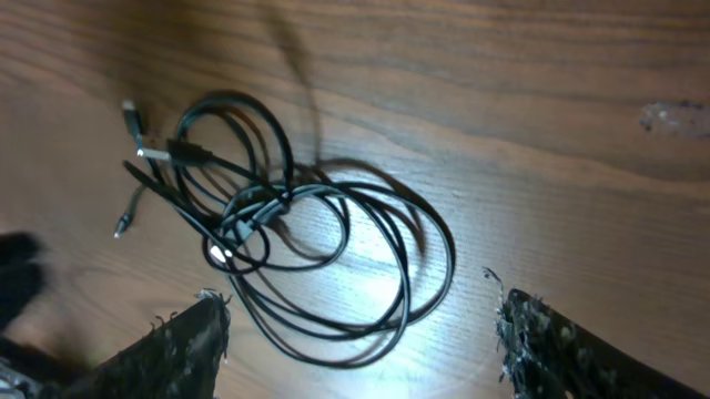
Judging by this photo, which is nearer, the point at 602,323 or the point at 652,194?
the point at 652,194

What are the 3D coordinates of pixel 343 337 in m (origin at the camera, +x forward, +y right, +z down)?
(0.301, -0.007, 0.117)

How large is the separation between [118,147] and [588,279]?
1.216 feet

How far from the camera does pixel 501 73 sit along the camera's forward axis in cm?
19.5

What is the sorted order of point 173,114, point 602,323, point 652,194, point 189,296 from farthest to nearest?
point 189,296 > point 173,114 > point 602,323 > point 652,194

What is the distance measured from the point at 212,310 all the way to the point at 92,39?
293mm

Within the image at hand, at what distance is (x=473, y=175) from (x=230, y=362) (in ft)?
1.010

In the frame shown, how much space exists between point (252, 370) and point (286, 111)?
266mm

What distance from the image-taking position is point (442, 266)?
249mm

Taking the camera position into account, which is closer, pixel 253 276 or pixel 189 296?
pixel 253 276

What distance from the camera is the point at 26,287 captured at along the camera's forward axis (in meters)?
0.183

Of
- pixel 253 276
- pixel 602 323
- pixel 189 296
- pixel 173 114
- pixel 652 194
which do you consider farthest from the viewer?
pixel 189 296

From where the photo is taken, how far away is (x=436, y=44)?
0.201m

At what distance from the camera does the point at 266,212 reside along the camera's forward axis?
267mm

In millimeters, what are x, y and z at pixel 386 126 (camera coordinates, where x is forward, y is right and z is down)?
(227, 22, -45)

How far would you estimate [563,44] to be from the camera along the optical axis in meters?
0.182

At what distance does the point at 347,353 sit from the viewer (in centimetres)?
30.7

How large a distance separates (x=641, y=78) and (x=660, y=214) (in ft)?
0.246

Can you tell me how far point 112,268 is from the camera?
37.5 centimetres

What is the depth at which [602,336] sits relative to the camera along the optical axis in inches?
9.01

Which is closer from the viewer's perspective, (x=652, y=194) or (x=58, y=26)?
(x=652, y=194)

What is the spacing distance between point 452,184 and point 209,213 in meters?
0.199

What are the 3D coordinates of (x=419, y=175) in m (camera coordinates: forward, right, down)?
(0.231, 0.044, -0.014)
